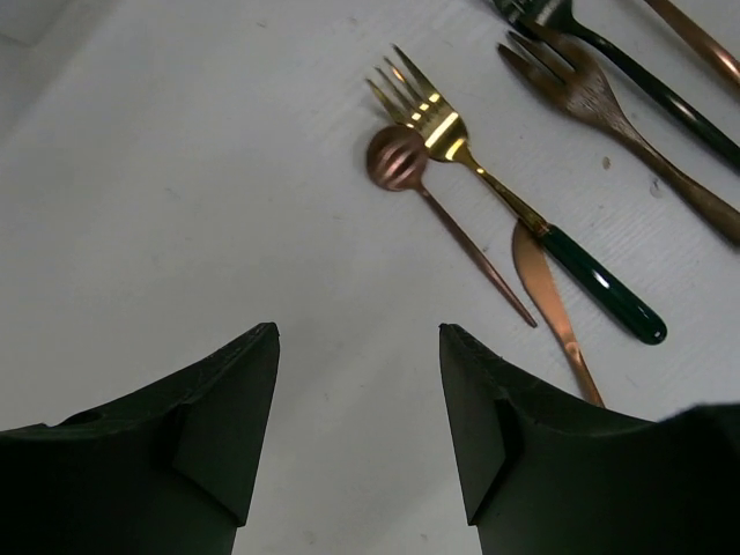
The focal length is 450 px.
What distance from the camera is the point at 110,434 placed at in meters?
0.061

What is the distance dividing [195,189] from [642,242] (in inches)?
8.68

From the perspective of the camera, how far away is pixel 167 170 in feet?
0.708

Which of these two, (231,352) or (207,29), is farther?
(207,29)

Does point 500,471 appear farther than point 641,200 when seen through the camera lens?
No

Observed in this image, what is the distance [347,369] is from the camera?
0.769 ft

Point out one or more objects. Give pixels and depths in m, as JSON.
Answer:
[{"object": "copper knife", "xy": [555, 313], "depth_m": 0.228}, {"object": "small copper spoon", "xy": [457, 231], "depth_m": 0.219}, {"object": "bare table", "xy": [175, 174], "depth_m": 0.216}, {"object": "green-handled fork", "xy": [520, 213], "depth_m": 0.216}]

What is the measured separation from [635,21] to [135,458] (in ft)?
0.828

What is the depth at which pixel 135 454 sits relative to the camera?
0.062m

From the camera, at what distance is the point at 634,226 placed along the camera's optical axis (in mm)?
221

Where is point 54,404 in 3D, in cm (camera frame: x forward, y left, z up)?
(23.8, 16.9, -6.4)

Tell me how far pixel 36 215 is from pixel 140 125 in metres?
0.069

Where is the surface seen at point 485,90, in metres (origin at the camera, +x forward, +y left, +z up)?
(0.209, -0.052, 0.090)

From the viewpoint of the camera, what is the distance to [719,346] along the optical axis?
23.2 cm

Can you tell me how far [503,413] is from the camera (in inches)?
3.01

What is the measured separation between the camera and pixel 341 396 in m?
0.237

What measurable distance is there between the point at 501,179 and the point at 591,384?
115 mm

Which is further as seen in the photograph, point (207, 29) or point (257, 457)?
point (207, 29)
